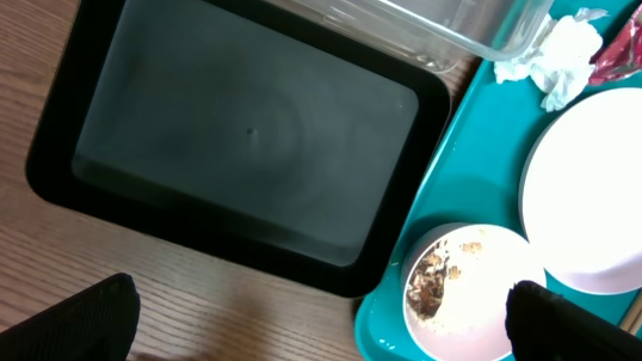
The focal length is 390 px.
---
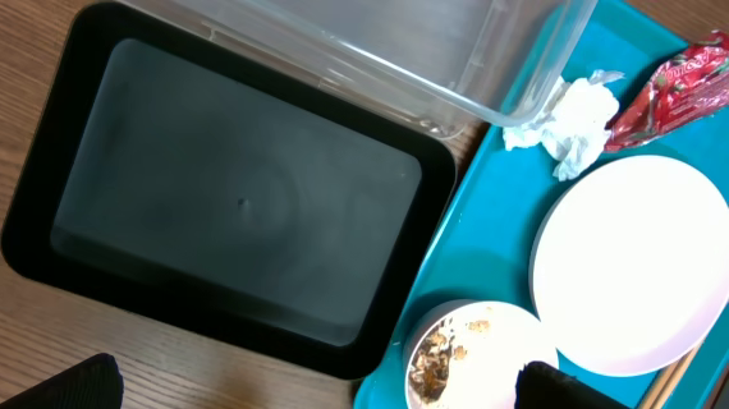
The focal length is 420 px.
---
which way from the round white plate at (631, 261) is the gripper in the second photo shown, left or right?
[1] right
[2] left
2
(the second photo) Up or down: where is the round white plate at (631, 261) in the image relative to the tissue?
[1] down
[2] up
1
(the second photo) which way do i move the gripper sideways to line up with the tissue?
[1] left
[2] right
2
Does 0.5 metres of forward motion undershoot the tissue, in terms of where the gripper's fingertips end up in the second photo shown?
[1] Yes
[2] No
2
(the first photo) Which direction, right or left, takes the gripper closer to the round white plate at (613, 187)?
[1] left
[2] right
2
